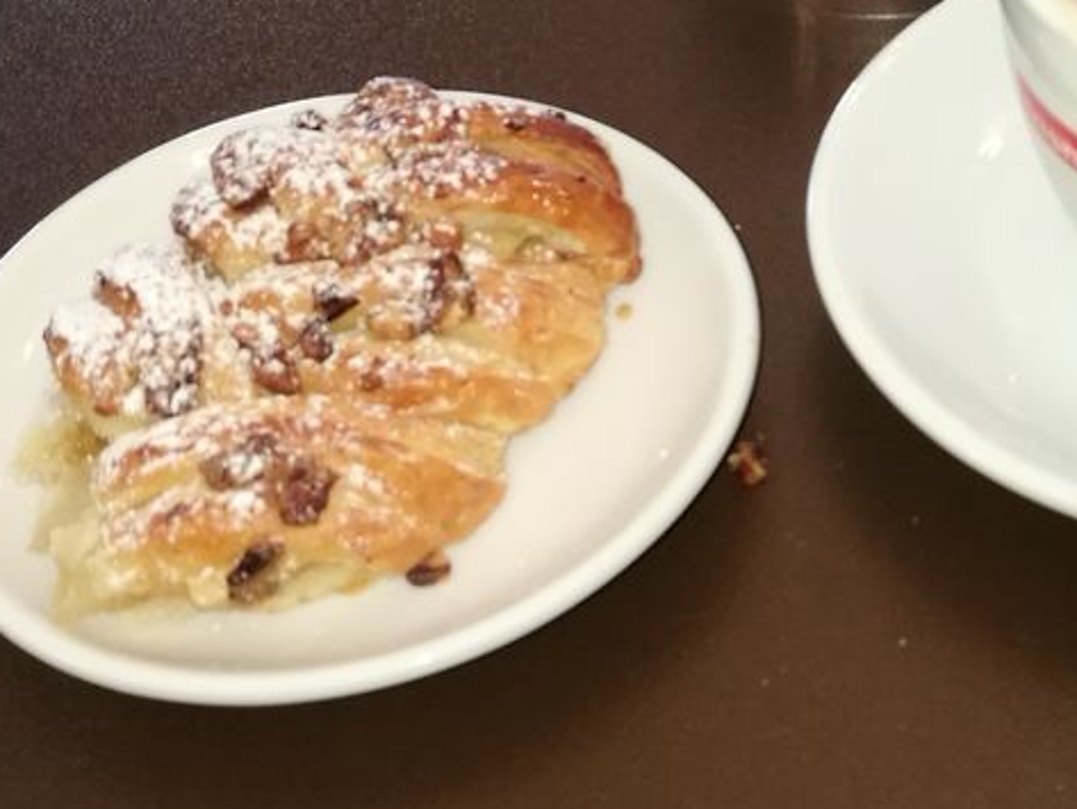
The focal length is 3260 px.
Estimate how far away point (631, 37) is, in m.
0.592
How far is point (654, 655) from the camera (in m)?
0.485
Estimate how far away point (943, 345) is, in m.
0.507
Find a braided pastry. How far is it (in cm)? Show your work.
Position in the image: (333, 347)
Opposite edges: (64, 575), (595, 137)
Span in the image = √((595 - 64)² + (575 - 137)²) = 688 px
True span ≈ 10.5 cm
Distance from the camera = focal length × true span / span in the image = 3260 × 10.5 / 688 = 49.8 cm
